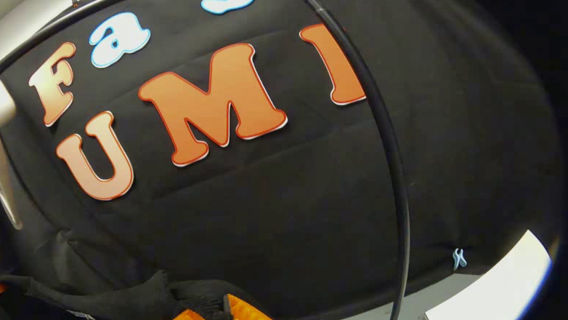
Give me the depth of the spot at (355,80).
About 0.700 metres.

Depth of the spot at (380,302) from the viewer?
About 1.056 metres.

Say which is more distant from the camera: the spot at (350,198) or the spot at (213,64).
The spot at (350,198).

Depth estimate for the spot at (195,270), please.
About 0.775 metres.

